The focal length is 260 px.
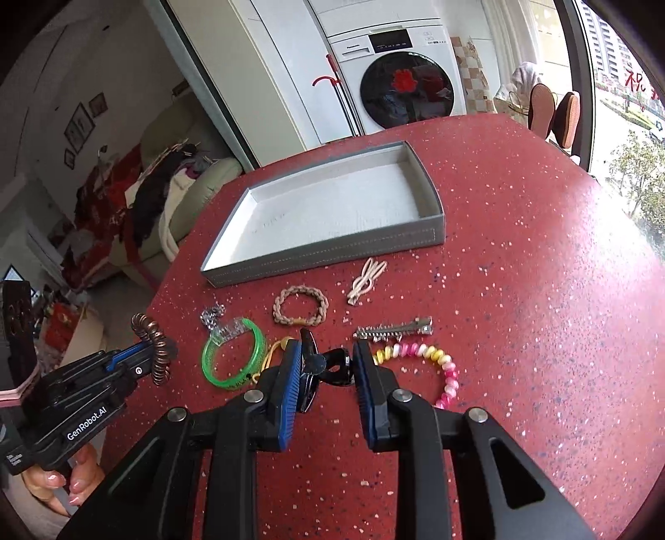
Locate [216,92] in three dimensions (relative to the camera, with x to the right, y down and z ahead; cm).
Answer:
(-51.1, -89.8, 87.0)

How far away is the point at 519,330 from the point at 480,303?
4.3 cm

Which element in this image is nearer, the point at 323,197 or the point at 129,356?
the point at 129,356

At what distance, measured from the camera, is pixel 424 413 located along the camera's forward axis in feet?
0.206

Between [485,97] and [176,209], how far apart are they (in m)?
1.727

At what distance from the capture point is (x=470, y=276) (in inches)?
7.97

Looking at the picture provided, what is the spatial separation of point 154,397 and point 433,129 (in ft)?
2.176

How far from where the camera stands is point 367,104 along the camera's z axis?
3.558 ft

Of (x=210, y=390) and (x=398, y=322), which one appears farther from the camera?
(x=210, y=390)

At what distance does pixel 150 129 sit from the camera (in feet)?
4.231

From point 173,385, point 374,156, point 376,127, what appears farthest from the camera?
point 376,127

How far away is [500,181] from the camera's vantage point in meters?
0.264

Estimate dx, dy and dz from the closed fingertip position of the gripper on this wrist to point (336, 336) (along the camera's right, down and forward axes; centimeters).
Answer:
(0.9, 0.9, 8.8)

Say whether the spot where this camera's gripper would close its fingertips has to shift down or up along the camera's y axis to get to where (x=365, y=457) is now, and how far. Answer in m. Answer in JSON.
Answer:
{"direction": "down", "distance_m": 0.082}

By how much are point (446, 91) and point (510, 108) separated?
1.356 feet

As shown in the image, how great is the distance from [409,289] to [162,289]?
1.388ft

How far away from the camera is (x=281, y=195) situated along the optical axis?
0.433 meters

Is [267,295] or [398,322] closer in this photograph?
[398,322]

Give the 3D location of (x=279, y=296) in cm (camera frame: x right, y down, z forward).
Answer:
(-5.0, 1.4, 27.5)

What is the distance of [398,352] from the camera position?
181mm

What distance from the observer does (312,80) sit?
1.040 meters

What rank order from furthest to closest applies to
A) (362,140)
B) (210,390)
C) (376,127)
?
(376,127) → (362,140) → (210,390)

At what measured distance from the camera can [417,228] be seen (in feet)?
0.734

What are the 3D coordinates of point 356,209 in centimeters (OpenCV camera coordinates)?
(4.0, -9.5, 31.9)

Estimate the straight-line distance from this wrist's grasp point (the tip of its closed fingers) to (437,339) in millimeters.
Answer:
99

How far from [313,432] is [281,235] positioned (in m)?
0.253

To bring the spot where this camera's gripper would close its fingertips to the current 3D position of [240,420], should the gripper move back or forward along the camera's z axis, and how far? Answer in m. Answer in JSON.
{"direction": "back", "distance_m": 0.068}
